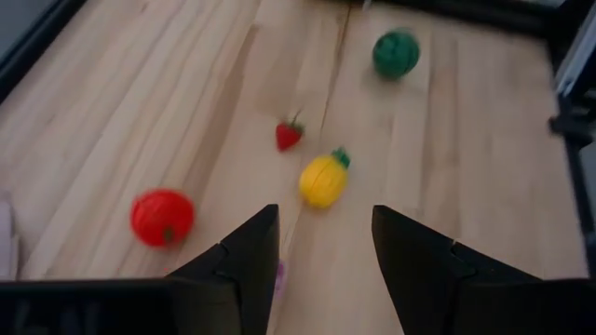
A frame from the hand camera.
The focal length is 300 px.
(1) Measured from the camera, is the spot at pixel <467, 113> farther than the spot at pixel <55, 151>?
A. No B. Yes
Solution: B.
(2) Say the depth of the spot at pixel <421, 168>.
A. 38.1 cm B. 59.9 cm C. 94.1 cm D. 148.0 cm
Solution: A.
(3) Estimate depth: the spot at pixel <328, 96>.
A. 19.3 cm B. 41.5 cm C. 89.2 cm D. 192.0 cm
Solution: B.
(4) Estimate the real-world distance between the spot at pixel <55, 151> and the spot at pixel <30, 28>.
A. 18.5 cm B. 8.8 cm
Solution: A.
